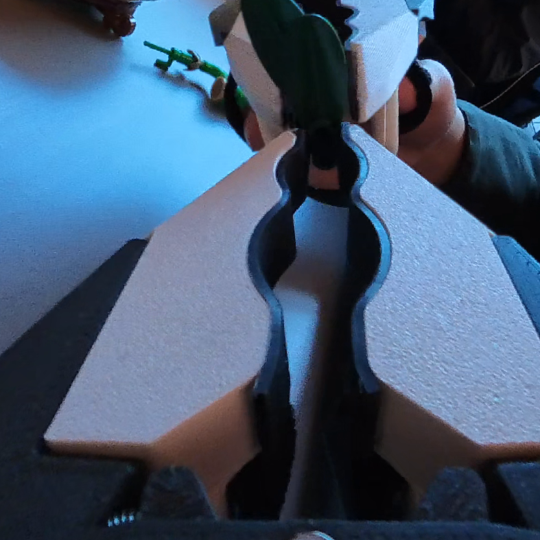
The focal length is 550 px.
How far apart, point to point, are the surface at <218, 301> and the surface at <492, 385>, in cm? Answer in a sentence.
The distance separating the surface at <218, 301> and the surface at <492, 385> is roughly 4.0 cm.
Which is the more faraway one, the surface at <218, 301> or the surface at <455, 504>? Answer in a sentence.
Between the surface at <218, 301> and the surface at <455, 504>, the one lying at greater depth is the surface at <218, 301>.
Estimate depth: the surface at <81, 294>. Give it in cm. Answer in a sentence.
Looking through the camera, the surface at <81, 294> is about 9.0 cm away.
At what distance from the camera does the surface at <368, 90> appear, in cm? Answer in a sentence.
The camera sees the surface at <368, 90> at a depth of 14.8 cm.
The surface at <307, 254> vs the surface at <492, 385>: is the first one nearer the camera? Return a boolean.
false
